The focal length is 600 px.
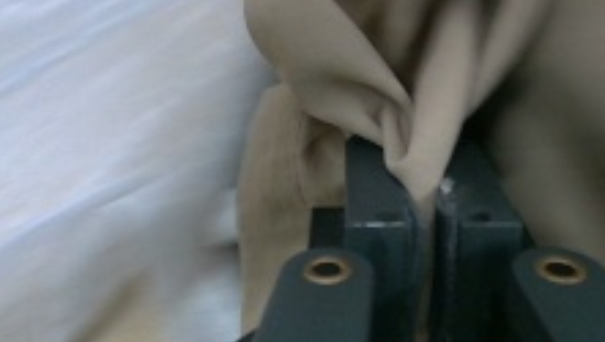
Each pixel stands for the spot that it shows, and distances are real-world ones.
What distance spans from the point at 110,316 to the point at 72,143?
51 millimetres

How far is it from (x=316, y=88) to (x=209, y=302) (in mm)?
80

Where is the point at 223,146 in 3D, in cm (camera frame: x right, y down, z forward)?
(-2.4, -0.8, 18.3)

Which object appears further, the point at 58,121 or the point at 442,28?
the point at 58,121

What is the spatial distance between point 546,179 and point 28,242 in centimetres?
13.2

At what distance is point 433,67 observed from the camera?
9.2 centimetres

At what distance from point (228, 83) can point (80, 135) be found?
46mm

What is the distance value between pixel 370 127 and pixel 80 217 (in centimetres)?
10.2

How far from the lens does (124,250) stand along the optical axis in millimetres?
166

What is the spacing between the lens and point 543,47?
94 millimetres

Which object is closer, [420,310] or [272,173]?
[420,310]

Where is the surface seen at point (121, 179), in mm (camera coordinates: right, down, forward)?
(-51, 2, 174)

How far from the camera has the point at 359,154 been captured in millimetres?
96

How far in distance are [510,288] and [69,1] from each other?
17.9cm

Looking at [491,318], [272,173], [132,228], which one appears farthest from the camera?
[132,228]

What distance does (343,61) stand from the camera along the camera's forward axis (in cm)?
9.5

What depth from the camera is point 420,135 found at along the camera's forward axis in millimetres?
89

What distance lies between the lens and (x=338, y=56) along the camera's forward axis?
95 mm

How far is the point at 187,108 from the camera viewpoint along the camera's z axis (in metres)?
0.19

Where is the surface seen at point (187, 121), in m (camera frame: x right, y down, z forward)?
(-0.035, -0.015, 0.185)

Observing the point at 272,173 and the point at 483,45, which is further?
the point at 272,173

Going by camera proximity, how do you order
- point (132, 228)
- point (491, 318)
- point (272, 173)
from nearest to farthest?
point (491, 318), point (272, 173), point (132, 228)

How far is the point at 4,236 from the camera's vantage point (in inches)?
6.42
